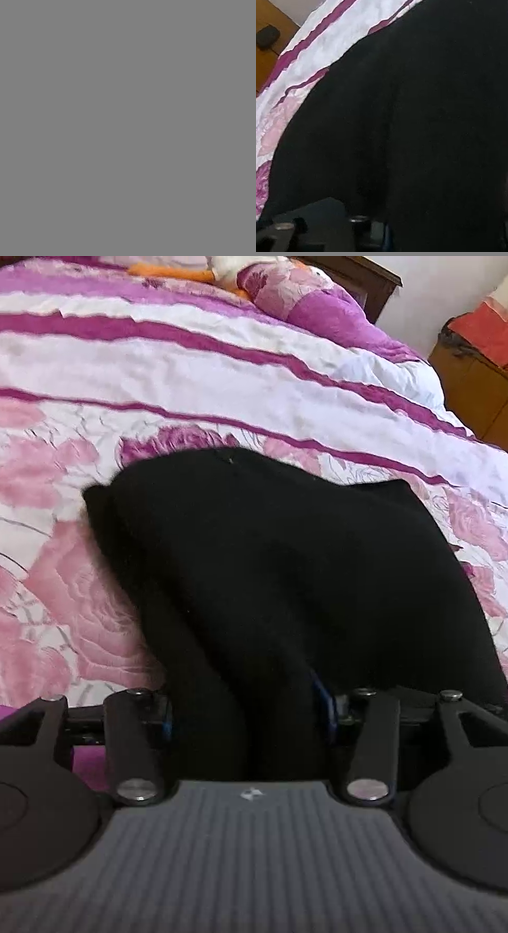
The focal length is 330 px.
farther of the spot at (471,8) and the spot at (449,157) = spot at (471,8)
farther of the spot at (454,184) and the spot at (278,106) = spot at (278,106)
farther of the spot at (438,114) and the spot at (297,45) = spot at (297,45)
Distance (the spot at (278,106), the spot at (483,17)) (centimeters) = 49.7
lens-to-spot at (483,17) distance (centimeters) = 15.2
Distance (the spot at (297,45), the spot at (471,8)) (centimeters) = 93.6
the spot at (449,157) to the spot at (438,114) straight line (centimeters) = 1.9
